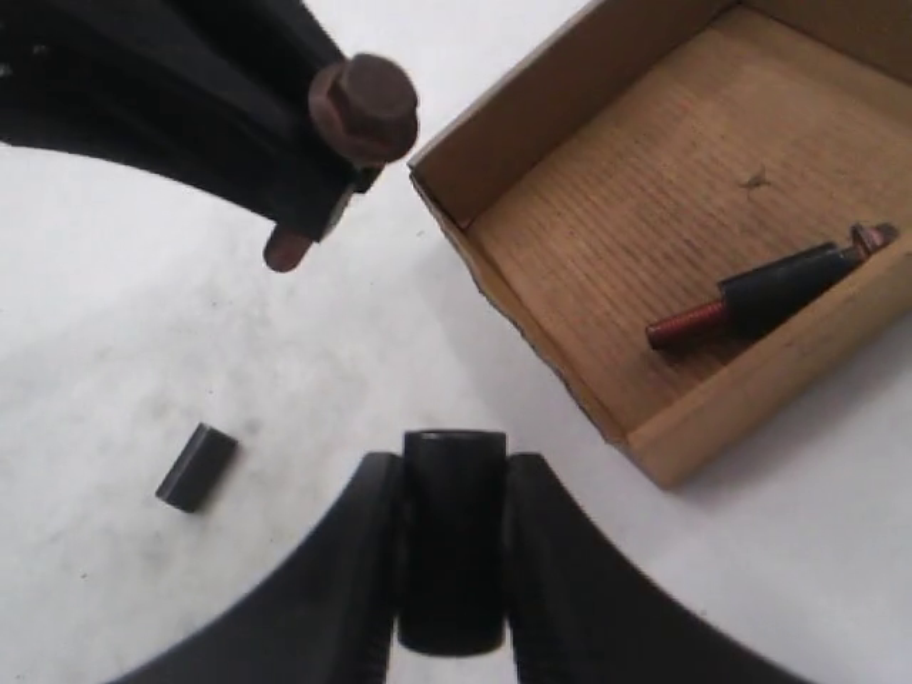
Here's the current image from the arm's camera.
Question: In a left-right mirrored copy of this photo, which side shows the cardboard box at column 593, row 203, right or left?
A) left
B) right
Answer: A

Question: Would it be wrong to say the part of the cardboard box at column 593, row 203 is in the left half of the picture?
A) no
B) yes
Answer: B

